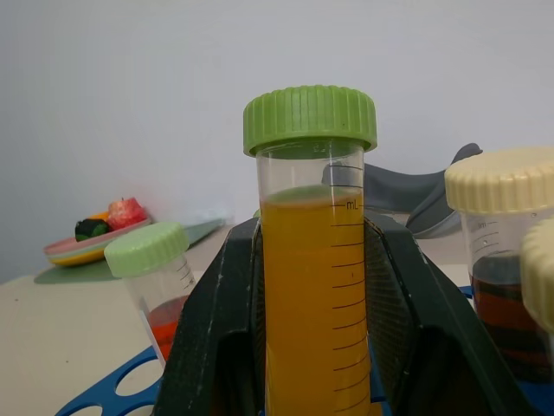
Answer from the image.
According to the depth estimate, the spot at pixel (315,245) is 81 millimetres from the camera.
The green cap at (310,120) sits 76 millimetres from the camera.
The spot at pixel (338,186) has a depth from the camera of 82 millimetres.
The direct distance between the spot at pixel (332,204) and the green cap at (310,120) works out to 20 millimetres.
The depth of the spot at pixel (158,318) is 147 millimetres.
